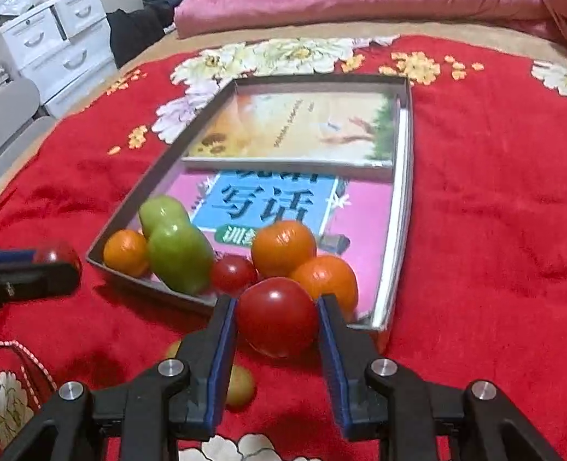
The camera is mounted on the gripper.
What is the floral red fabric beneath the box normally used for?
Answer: It is normally used to cover and decorate a table.
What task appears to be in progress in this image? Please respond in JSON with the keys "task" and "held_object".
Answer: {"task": "moving round, fruit-like items into or out of a box", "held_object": "round red item"}
Of point (105, 219) and point (273, 103), which sits deeper in the scene?
Answer: Point (273, 103)
7 inches — is point (292, 294) closer than that to the camera?
Answer: Yes
Which of these two is further from the camera: point (57, 82), the blanket @ (528, 272)?
Answer: Point (57, 82)
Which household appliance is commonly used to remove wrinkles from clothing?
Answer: An iron
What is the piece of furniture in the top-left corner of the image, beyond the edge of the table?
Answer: A white set of drawers
Say the depth of point (121, 18). (Unit: inches)
Answer: Approximately 51.4 inches
